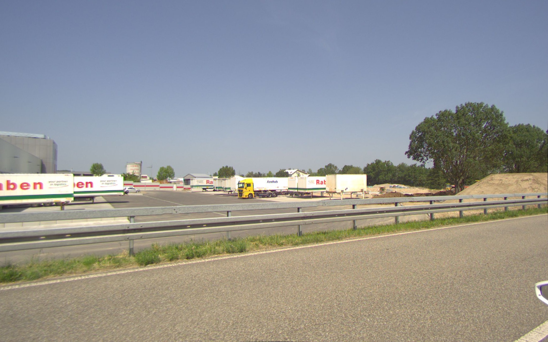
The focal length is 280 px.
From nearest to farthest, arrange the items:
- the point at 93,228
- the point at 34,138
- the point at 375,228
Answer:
the point at 375,228, the point at 93,228, the point at 34,138

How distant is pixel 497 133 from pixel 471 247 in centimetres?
3546

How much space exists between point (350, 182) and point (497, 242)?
41469 millimetres

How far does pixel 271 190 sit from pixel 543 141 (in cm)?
4818

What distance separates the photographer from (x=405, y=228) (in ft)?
26.5

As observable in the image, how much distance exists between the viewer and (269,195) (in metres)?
54.0

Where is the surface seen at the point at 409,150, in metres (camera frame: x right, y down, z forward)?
(18.70, -2.99, 39.31)

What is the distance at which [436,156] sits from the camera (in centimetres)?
3657

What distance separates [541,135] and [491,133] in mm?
18896

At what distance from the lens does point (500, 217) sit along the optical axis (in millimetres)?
10557

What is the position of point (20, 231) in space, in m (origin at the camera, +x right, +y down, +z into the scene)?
(-16.49, 3.63, 18.15)

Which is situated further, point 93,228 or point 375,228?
point 93,228

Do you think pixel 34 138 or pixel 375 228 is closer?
pixel 375 228

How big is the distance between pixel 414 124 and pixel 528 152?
93.9ft

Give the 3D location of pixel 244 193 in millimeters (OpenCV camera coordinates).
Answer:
(-6040, 3694, 53743)

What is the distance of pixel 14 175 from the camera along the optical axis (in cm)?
2549

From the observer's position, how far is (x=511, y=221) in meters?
9.78

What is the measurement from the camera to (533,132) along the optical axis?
48.7 m

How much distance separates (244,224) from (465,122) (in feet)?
117

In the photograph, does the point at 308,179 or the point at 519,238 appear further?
the point at 308,179

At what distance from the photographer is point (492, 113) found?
35.3 meters

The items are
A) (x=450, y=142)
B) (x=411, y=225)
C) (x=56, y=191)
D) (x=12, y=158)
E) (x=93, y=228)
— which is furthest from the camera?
(x=12, y=158)

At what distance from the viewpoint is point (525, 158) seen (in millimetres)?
50405
